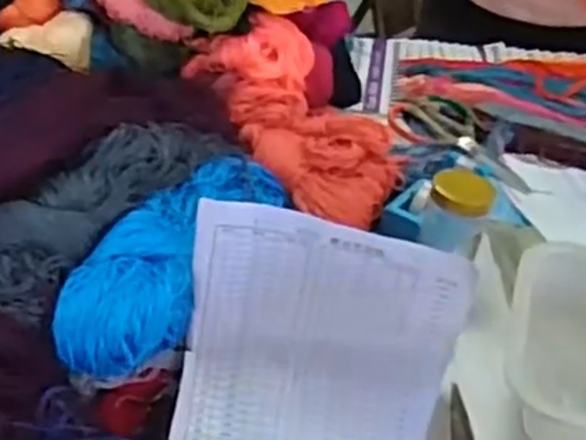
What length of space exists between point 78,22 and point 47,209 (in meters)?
0.447

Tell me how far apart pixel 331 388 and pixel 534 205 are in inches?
17.36

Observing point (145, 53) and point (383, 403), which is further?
point (145, 53)

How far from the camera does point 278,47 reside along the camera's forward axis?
99.5cm

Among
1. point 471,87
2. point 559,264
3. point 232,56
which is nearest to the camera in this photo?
point 559,264

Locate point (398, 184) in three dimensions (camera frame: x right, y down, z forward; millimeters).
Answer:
(114, -38, 911)

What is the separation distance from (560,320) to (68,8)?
26.87 inches

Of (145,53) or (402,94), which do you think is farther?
(402,94)

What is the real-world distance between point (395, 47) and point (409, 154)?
388 millimetres

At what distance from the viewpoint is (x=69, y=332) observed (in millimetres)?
585

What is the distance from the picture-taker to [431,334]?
65.9cm

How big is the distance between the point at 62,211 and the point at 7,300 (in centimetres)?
8.8

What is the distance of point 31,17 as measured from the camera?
102.1 centimetres

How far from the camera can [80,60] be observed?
966 millimetres

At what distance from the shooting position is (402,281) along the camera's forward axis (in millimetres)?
631

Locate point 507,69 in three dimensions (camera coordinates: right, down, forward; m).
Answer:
(0.319, -0.223, 1.253)

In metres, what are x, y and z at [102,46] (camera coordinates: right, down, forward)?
(-0.216, -0.197, 0.961)

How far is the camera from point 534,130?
3.724 ft

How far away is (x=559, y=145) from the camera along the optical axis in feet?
3.626

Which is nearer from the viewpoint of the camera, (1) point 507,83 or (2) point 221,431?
(2) point 221,431

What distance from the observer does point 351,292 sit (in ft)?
2.140

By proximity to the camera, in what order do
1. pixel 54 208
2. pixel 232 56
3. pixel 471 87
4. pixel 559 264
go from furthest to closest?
pixel 471 87 > pixel 232 56 > pixel 559 264 > pixel 54 208

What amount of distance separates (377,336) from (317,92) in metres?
0.498
